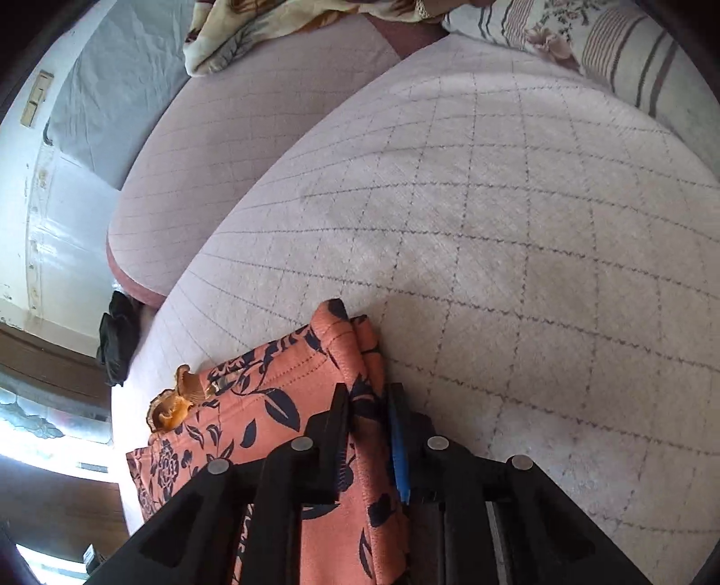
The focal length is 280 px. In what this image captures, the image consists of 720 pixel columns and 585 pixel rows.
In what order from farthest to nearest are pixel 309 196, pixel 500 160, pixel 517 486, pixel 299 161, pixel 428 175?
pixel 299 161 > pixel 309 196 > pixel 428 175 > pixel 500 160 > pixel 517 486

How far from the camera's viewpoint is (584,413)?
7.7cm

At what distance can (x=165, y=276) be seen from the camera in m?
0.449

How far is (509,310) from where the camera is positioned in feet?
0.353

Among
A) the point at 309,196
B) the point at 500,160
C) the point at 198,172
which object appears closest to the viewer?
the point at 500,160

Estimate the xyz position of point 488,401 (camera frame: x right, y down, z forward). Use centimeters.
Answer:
(5.1, 3.6, 10.3)

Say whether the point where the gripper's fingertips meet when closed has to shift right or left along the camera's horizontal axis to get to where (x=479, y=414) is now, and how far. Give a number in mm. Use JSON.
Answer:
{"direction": "right", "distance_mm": 46}

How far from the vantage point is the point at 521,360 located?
0.326ft

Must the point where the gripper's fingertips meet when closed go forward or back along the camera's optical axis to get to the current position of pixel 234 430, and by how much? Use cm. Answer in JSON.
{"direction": "forward", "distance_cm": 3.6}

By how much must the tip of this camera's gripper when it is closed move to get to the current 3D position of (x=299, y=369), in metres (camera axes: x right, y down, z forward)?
(-0.036, -0.007, 0.014)

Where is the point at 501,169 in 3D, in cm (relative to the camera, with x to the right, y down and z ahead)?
(7.7, -8.1, 12.7)

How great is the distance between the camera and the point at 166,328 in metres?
0.384

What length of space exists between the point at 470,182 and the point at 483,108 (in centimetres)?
7.8

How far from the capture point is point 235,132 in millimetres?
301

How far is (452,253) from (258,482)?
128 mm

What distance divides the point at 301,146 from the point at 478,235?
0.908 ft

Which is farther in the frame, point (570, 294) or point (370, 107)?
point (370, 107)

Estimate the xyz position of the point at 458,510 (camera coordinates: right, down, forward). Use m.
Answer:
(0.023, 0.047, 0.052)

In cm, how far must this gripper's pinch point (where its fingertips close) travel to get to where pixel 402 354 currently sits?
2.4

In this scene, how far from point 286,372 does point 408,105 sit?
23.7cm

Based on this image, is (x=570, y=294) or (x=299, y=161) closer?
(x=570, y=294)

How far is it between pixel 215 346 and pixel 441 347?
220mm

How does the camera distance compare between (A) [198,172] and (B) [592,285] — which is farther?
(A) [198,172]

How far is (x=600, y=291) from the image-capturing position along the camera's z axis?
85 mm

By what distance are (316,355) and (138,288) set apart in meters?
0.564

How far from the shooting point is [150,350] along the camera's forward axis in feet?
1.410

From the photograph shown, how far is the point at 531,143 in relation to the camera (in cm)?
11.8
